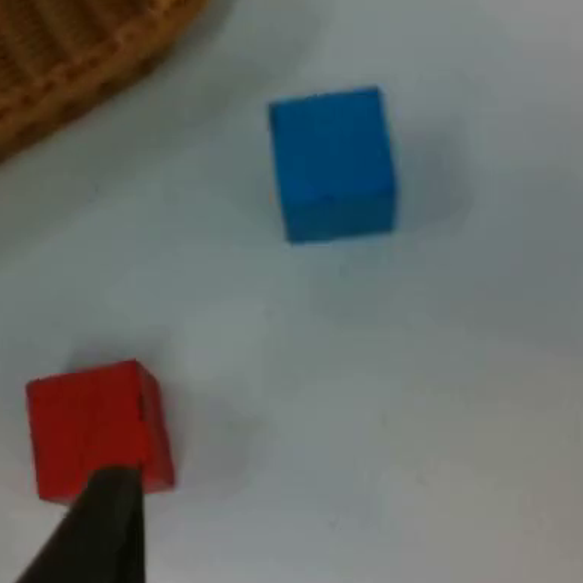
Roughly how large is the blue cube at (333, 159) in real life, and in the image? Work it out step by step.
Actual size: about 6.4 cm
Edge pixels: (324, 96), (344, 236)
Size in the image = sqrt((344 - 324)^2 + (236 - 96)^2) = 141 px
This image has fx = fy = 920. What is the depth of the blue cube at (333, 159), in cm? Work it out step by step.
Depth = focal length * actual size / size in the image = 920 * 6.4 / 141 = 41.8 cm
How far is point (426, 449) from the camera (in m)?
0.394
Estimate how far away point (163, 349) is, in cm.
42.7
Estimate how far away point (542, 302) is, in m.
0.405
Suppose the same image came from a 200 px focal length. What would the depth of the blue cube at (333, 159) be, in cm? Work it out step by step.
Depth = focal length * actual size / size in the image = 200 * 6.4 / 141 = 9.1 cm
